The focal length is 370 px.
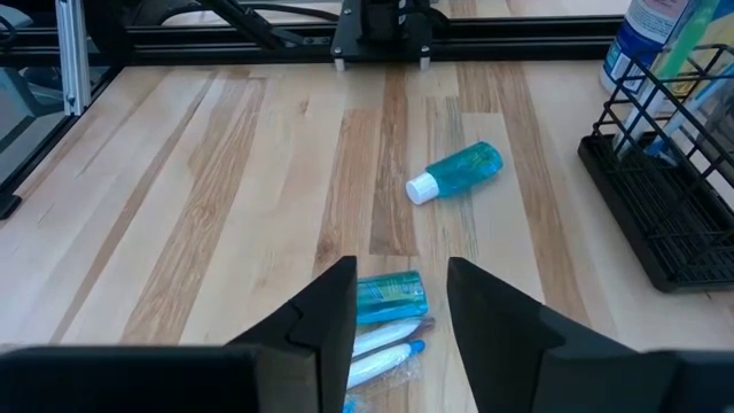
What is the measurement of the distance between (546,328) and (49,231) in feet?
1.386

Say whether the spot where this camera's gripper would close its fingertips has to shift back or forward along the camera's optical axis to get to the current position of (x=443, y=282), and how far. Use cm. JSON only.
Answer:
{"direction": "forward", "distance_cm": 17.5}

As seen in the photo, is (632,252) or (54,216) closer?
(632,252)

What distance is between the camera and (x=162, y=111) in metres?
0.443

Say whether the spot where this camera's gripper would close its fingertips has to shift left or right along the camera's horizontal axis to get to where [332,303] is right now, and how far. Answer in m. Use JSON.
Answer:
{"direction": "left", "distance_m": 0.017}

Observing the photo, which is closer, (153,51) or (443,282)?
(443,282)

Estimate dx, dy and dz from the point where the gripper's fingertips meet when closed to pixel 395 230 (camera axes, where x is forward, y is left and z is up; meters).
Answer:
(0.208, -0.014, -0.001)

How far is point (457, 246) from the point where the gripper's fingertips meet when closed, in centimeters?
20.5

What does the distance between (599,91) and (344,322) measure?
1.498 feet

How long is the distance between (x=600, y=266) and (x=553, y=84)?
242 mm

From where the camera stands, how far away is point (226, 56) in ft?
1.626

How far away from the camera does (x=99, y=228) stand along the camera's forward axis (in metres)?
0.336

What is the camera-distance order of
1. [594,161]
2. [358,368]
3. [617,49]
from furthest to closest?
[617,49] > [594,161] > [358,368]

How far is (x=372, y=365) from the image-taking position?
242mm

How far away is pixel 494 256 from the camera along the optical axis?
29.5 cm

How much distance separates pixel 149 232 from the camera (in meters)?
0.331

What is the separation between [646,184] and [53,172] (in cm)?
56.8

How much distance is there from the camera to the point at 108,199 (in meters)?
0.359

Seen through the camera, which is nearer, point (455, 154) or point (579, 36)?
point (455, 154)

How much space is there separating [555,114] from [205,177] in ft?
1.218

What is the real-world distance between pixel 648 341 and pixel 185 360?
0.306 metres

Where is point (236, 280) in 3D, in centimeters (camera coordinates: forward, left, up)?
(29.5, 10.3, -5.8)

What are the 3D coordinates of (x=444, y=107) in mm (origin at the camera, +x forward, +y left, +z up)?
(416, -87, 112)

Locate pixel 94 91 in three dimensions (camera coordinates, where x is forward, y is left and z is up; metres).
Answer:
(0.475, 0.351, 0.150)

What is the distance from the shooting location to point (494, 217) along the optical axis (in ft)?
1.047

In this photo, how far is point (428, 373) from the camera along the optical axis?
244mm

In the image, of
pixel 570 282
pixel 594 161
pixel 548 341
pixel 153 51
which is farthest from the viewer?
pixel 153 51
